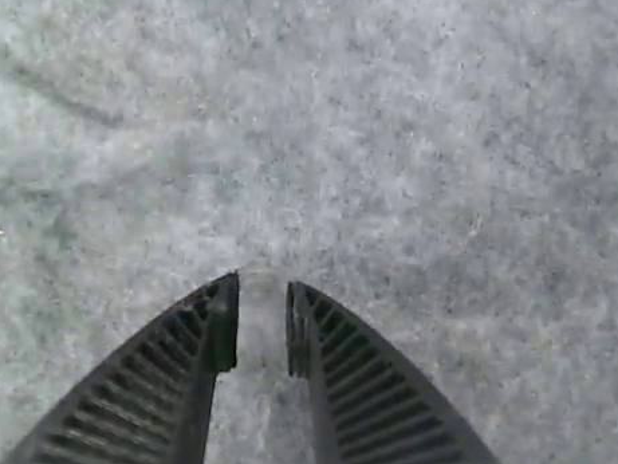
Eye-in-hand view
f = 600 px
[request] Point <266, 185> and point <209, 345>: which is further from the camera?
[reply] The more distant is point <266, 185>.
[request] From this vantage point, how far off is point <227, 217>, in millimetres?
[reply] I'd say 138 mm.
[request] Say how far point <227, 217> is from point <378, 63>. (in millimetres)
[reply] I'd say 51 mm.
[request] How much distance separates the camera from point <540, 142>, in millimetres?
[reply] Estimated at 142 mm.
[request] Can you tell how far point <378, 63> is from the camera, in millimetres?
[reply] Estimated at 141 mm.
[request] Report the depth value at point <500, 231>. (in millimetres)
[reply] Its depth is about 141 mm.
